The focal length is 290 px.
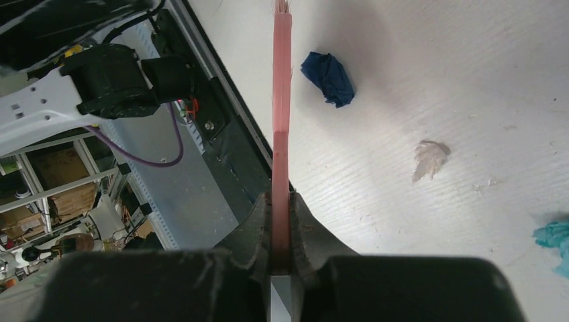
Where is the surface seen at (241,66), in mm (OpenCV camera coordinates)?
(-54, -121, 358)

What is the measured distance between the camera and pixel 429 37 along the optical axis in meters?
0.21

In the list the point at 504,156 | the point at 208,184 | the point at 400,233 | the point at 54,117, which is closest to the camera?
the point at 504,156

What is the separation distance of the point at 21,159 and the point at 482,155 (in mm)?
2890

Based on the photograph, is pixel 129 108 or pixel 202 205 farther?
pixel 202 205

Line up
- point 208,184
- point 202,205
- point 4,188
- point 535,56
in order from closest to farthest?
1. point 535,56
2. point 208,184
3. point 202,205
4. point 4,188

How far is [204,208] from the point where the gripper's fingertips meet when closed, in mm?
441

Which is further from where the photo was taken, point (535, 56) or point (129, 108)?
point (129, 108)

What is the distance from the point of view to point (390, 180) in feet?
0.91

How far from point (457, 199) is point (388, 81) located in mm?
115

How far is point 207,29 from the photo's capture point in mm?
378

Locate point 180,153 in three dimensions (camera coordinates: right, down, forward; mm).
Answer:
(-191, -18, 528)

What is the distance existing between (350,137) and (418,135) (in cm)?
6.6

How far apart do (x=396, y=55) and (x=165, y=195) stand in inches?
23.51

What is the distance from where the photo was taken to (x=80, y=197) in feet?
7.71

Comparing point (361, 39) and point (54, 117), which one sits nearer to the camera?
point (361, 39)

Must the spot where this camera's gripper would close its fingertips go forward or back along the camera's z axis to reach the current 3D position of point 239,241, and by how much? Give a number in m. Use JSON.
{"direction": "back", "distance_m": 0.064}

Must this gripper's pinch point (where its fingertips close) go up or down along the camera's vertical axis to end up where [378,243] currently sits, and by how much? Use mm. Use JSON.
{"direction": "down", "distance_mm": 68}

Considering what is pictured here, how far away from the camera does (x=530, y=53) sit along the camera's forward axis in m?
0.18

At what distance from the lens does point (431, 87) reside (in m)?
0.23

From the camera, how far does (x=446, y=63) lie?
0.21m

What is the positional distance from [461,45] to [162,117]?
1.636 ft

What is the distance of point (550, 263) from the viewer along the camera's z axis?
0.696 feet

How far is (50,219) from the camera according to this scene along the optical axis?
2307 mm

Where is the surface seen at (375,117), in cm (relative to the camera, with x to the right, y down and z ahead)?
(8.3, -4.3, 26.4)

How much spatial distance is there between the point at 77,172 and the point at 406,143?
2.71 m

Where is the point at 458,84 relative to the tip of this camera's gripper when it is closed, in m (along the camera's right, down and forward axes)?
(0.130, -0.076, 0.063)
